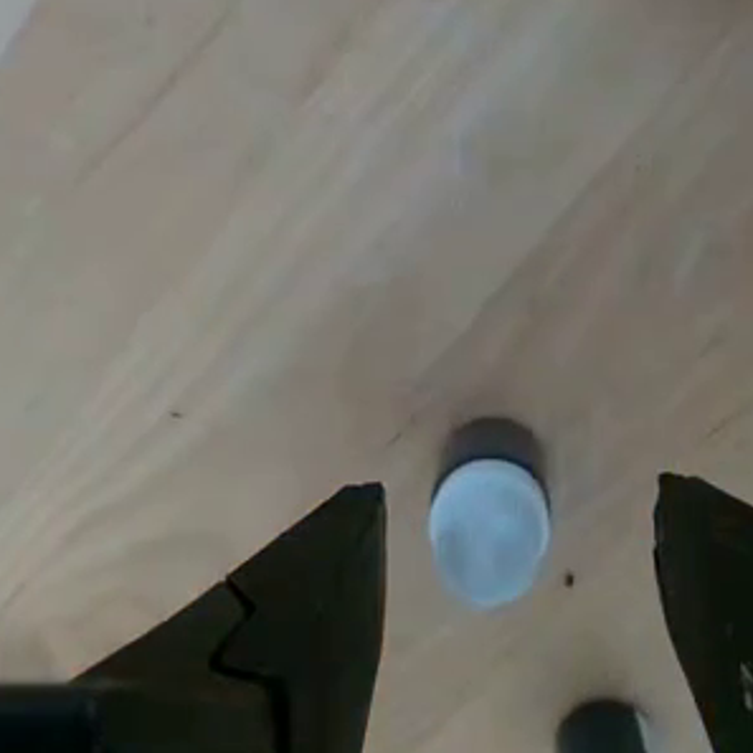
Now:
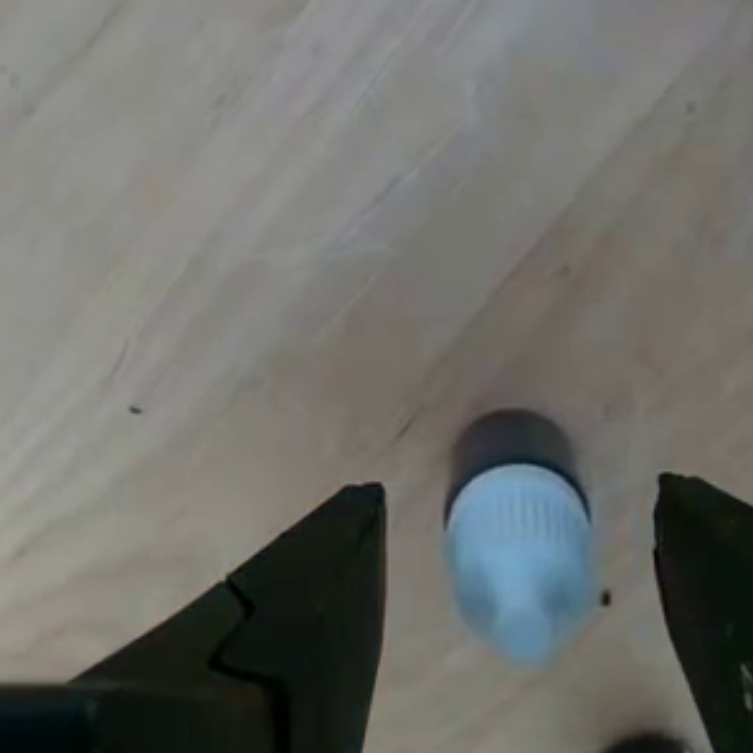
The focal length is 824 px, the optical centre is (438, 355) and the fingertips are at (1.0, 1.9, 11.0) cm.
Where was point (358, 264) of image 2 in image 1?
[364, 292]
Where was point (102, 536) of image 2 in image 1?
[146, 518]
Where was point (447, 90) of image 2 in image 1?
[438, 151]
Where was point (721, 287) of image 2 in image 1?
[666, 315]
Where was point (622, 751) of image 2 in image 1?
[582, 715]
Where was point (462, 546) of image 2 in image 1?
[443, 532]
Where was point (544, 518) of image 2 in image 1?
[505, 501]
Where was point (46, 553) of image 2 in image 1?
[99, 533]
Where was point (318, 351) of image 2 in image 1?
[328, 365]
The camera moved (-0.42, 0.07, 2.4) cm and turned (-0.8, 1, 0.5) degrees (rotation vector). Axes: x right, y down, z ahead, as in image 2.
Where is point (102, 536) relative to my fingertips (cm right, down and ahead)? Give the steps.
Same point in image 1: (146, 518)
Lens distortion: small
Corrected for the turn = (146, 518) rotated by (0.8, -1, -0.5) degrees = (132, 510)
Parallax in x = 132 − 102 = 30 px
Pixels from centre = 132 − 438 = -306 px
Depth = (focal length × move right − pixels from centre × move ahead) ÷ parallax = (824 × (-0.42) − (-306) × 2.4) ÷ 30 = (-346.08 − (-734.4)) ÷ 30 = 388.32 ÷ 30 = 12.9 cm
Right of the camera = (x − centre x) × depth ÷ focal length = (102 − 438) × 12.9 ÷ 824 = -5.3 cm
Down from the camera = (y − centre y) × depth ÷ focal length = (536 − 355) × 12.9 ÷ 824 = 2.8 cm
From the fingertips = (right, down, depth) − fingertips = (-5.3, 2.8, 12.9) − (1.0, 1.9, 11.0) = (-6.3, 0.9, 1.9) cm
Between the fingers? no
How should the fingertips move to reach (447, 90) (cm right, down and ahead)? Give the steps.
Same point in image 1: (438, 151)
Lens distortion: small
Corrected for the turn = (438, 151) rotated by (0.8, -1, -0.5) degrees = (422, 139)
Parallax in y = 139 − 90 = 49 px
Pixels from centre = 139 − 355 = -216 px
Depth = (focal length × move down − pixels from centre × move ahead) ÷ parallax = (824 × 0.07 − (-216) × 2.4) ÷ 49 = (57.68 − (-518.4)) ÷ 49 = 576.08 ÷ 49 = 11.8 cm
Right of the camera = (x − centre x) × depth ÷ focal length = (447 − 438) × 11.8 ÷ 824 = 0.1 cm
Down from the camera = (y − centre y) × depth ÷ focal length = (90 − 355) × 11.8 ÷ 824 = -3.8 cm
From the fingertips = (right, down, depth) − fingertips = (0.1, -3.8, 11.8) − (1.0, 1.9, 11.0) = (-0.9, -5.7, 0.8) cm
Between the fingers? no
